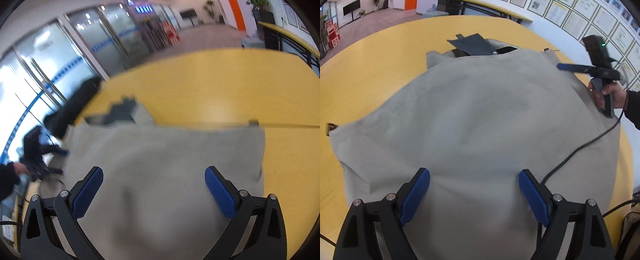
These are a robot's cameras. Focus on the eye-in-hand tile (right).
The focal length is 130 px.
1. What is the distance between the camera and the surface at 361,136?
0.130 meters
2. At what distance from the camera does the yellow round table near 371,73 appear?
0.205 meters
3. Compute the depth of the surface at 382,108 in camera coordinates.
0.147 meters
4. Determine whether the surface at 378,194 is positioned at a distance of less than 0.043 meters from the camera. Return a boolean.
false
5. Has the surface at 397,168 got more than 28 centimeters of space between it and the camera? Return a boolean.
false
